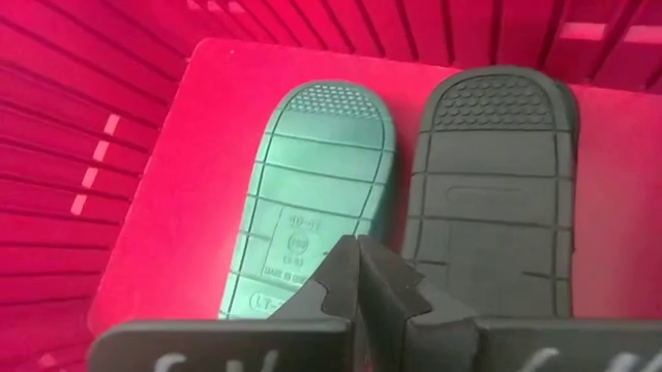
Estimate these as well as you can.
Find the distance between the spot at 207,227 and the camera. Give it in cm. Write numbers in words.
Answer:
Thirty-six centimetres
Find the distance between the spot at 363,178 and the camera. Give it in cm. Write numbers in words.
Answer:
Twenty-two centimetres
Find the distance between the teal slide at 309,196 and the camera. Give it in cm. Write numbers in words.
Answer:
Twenty-three centimetres
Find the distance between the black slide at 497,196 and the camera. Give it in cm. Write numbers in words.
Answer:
Seventeen centimetres
